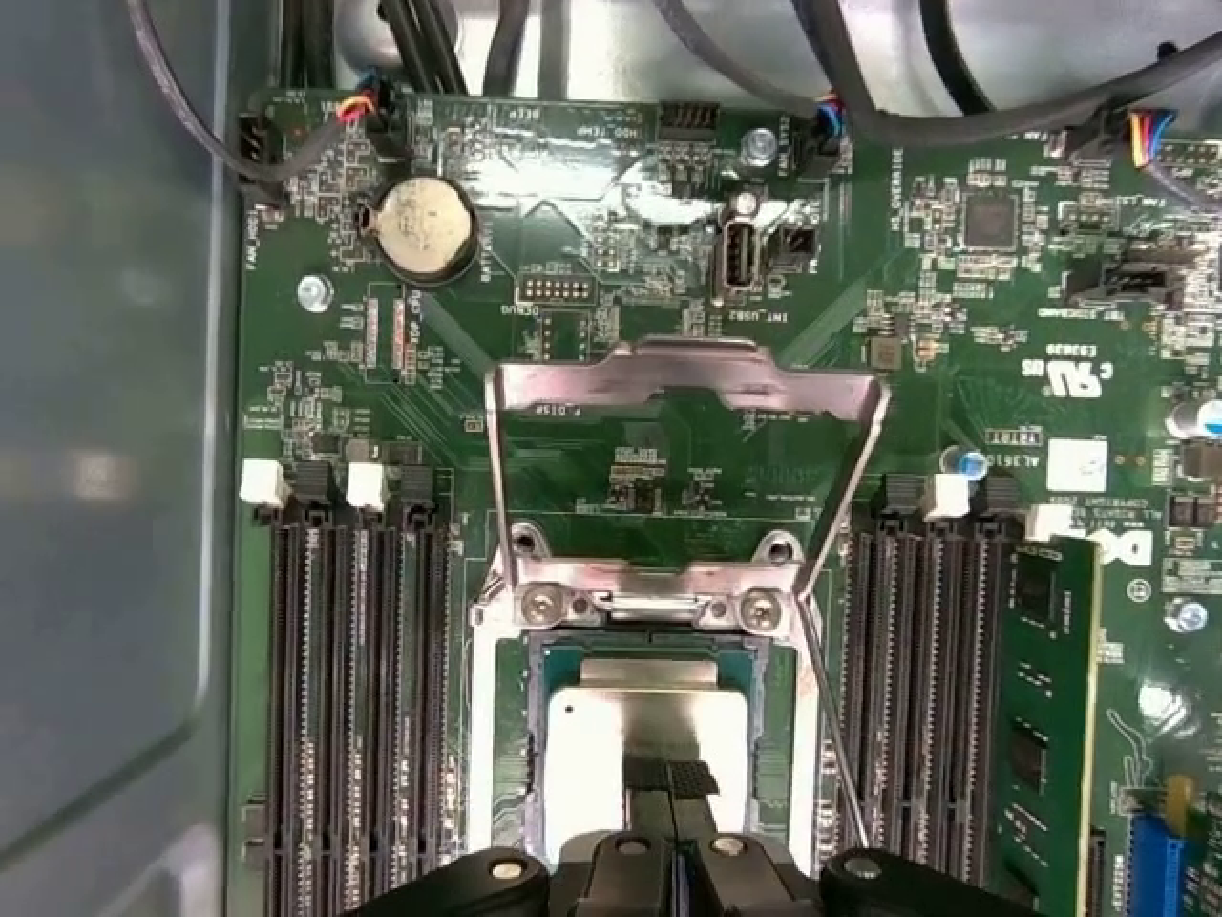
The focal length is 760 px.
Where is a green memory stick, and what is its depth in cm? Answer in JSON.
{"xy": [1049, 709], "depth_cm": 14.5}
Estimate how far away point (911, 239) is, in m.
0.165
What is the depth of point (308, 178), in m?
0.161
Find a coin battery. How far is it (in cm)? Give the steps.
Location: (424, 228)
Endpoints: (386, 182), (464, 272)
Size in the image = sqrt((464 - 386)^2 + (272 - 182)^2) = 119 px
Real size ≈ 2.4 cm
Depth = focal length * real size / size in the image = 760 * 2.4 / 119 = 15.3 cm
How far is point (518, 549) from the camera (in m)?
0.163
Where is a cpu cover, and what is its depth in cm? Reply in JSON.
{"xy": [688, 356], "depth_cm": 10.8}
